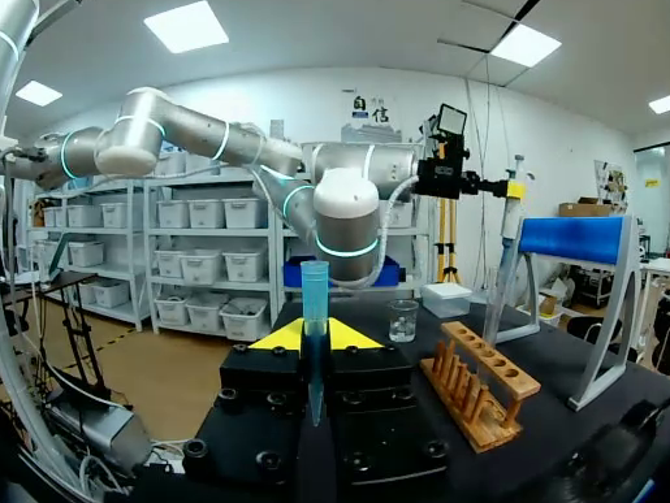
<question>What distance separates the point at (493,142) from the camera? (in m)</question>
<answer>2.492m</answer>
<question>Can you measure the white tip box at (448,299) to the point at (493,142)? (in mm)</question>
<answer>2656mm</answer>
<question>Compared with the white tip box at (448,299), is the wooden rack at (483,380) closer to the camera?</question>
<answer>yes</answer>
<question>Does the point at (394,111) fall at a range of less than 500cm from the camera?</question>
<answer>yes</answer>
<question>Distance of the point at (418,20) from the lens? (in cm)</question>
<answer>154.5cm</answer>
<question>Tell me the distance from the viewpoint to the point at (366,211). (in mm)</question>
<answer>385mm</answer>
